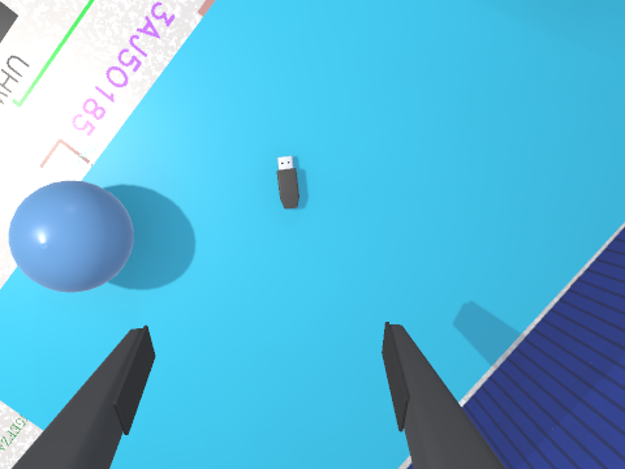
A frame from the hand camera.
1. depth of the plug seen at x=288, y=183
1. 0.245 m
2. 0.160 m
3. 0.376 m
1.
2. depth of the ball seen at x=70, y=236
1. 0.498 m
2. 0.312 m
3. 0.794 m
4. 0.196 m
4.
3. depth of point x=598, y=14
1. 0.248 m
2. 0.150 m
1.
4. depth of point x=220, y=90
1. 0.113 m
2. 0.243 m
2.
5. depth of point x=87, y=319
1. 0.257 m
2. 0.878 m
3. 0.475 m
1.
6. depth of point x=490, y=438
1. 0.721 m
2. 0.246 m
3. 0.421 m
1.
